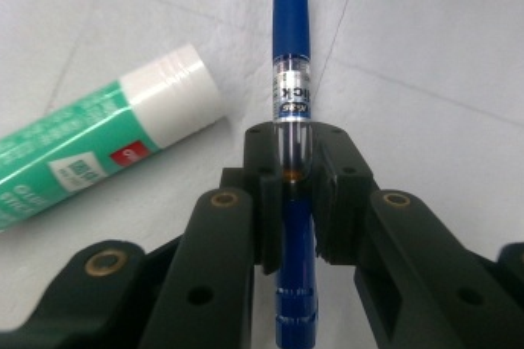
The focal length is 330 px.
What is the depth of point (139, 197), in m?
0.119
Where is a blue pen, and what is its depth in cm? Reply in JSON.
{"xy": [290, 52], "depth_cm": 9.8}
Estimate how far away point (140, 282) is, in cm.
6.0
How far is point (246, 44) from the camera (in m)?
0.127
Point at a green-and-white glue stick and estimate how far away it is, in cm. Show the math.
Location: (8, 180)
Edges: (53, 113), (89, 185)
Span in the image = √((89 − 53)² + (185 − 113)²) = 80 px
True span ≈ 2.4 cm
Depth = focal length × true span ÷ span in the image = 330 × 2.4 ÷ 80 = 9.9 cm
